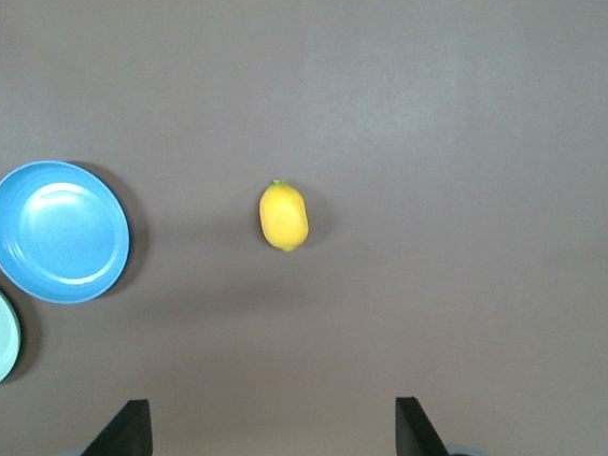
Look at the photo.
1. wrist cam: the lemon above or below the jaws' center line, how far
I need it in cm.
up 7.4 cm
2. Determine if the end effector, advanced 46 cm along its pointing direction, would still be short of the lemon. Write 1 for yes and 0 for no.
0
